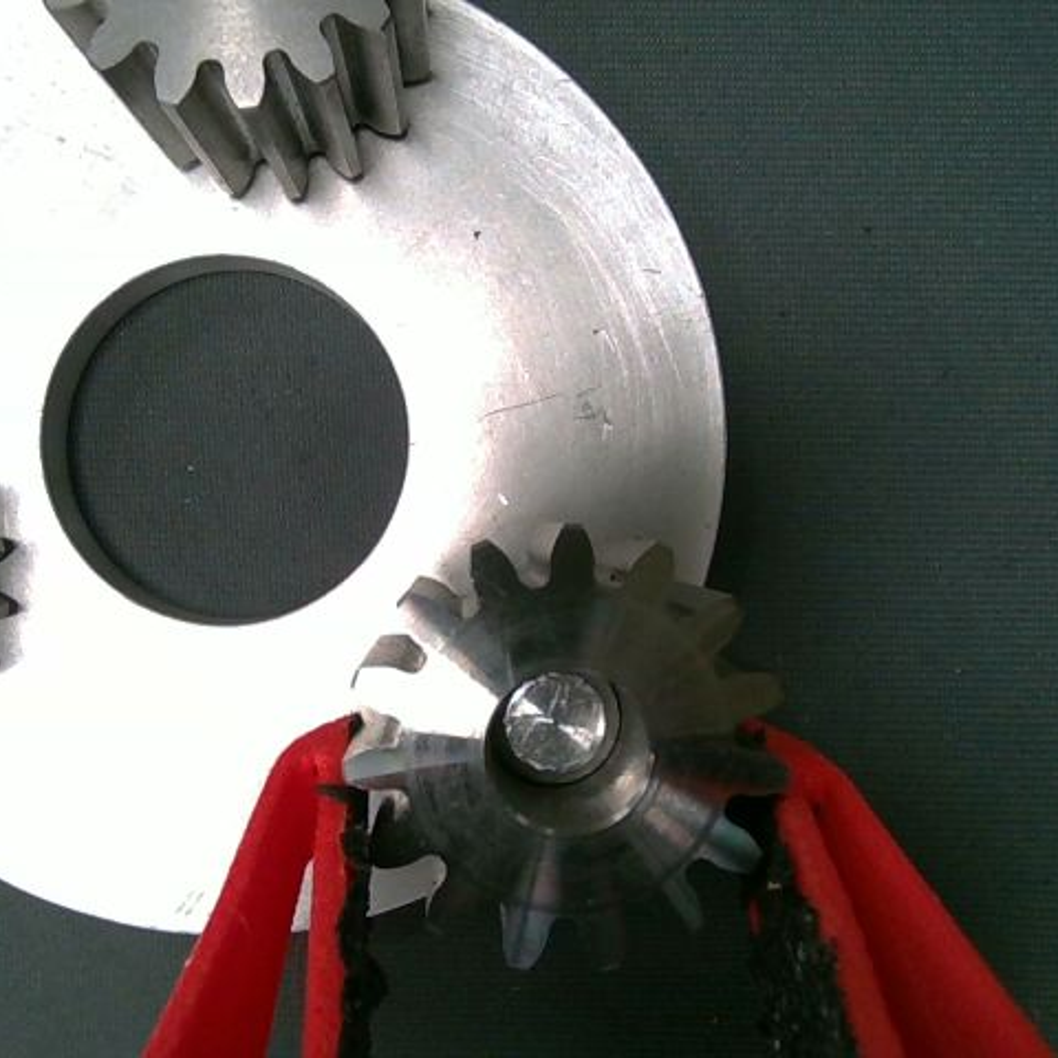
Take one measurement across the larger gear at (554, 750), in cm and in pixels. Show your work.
Real span: about 3.8 cm
Edges: (376, 840), (723, 666)
Span in the image = sqrt((723 - 376)^2 + (840 - 666)^2) = 388 px
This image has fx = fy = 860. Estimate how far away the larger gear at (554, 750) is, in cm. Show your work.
Depth = focal length * real span / span in the image = 860 * 3.8 / 388 = 8.4 cm
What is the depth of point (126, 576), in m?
0.125
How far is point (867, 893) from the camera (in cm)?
7.5
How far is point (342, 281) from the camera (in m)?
0.119
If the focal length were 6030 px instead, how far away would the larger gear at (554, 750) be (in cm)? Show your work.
Depth = focal length * real span / span in the image = 6030 * 3.8 / 388 = 59.1 cm
